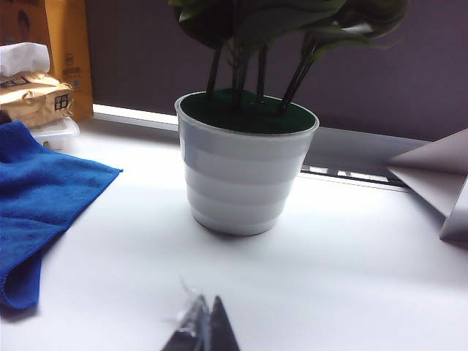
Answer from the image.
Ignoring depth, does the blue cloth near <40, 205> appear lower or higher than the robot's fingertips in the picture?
higher
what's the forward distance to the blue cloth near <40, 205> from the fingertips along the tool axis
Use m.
0.257 metres
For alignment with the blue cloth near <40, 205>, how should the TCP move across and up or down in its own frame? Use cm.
22.6 centimetres left, 13.8 centimetres down
